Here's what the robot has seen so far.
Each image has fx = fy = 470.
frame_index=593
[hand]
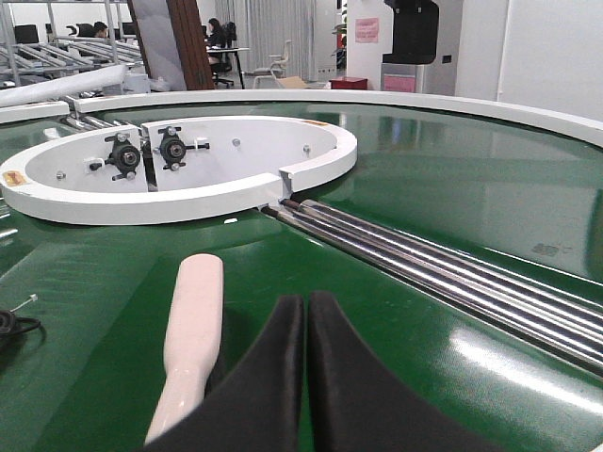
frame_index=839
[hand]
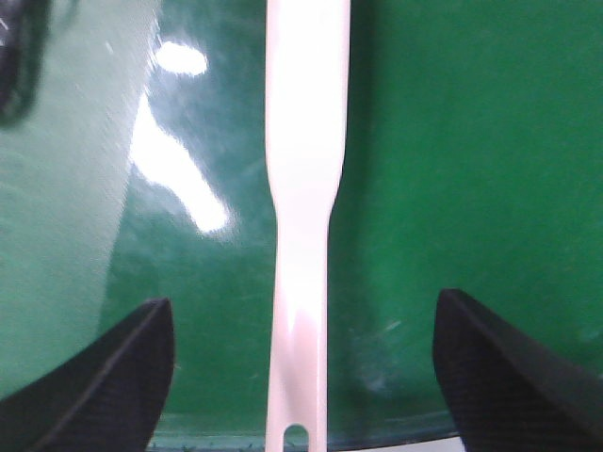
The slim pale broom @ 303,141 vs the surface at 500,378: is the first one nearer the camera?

no

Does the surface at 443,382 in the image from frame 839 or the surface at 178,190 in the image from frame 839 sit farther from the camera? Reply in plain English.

The surface at 178,190 in the image from frame 839, by depth.

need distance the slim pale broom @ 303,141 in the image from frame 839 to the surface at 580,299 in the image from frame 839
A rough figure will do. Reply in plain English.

Best guess: 185 millimetres.

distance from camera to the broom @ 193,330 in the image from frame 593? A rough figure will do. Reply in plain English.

Approximately 315 millimetres.

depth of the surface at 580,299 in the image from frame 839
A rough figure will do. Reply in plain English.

Somewhere near 267 millimetres.

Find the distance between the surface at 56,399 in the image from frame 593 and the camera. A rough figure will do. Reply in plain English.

It's about 340 millimetres away.

